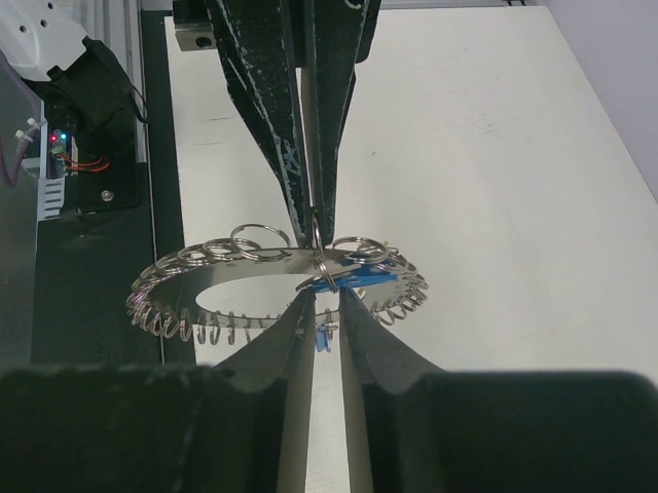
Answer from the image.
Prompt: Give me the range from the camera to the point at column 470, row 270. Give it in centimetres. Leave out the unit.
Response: 52.6

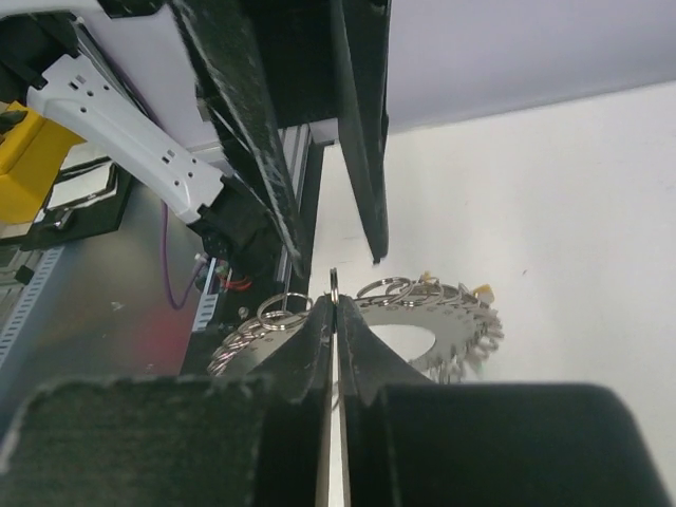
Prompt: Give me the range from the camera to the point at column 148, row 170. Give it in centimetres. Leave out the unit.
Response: 43.6

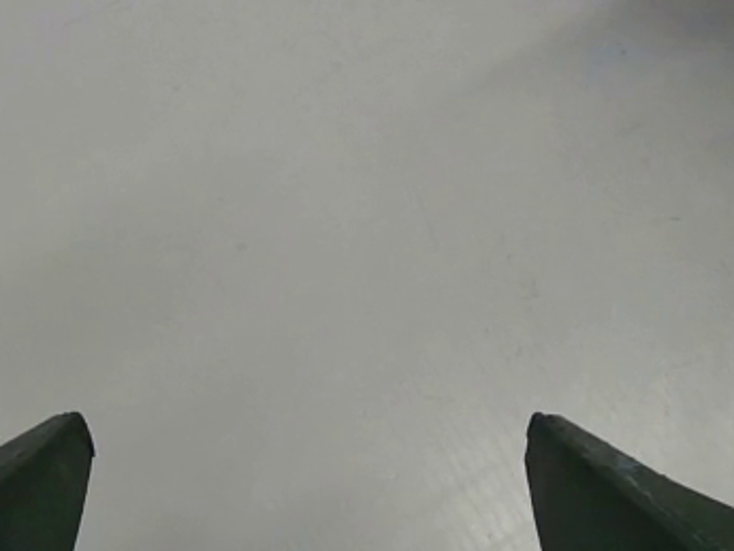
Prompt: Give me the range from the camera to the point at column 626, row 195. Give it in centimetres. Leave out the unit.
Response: 35.4

